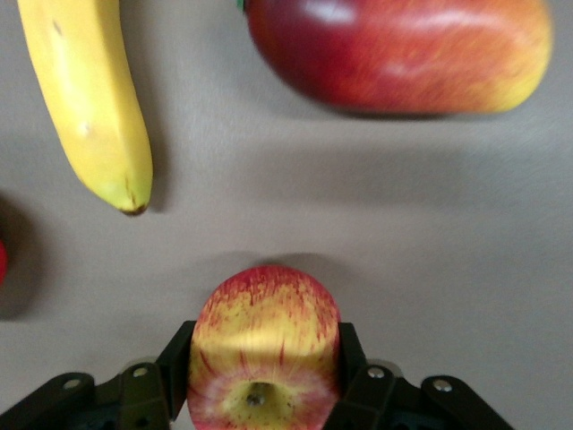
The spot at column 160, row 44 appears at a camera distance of 17 cm.
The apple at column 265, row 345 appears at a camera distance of 12 cm.
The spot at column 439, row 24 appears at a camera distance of 12 cm.
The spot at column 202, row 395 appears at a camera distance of 13 cm.
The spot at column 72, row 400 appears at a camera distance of 10 cm.
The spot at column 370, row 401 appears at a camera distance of 10 cm.
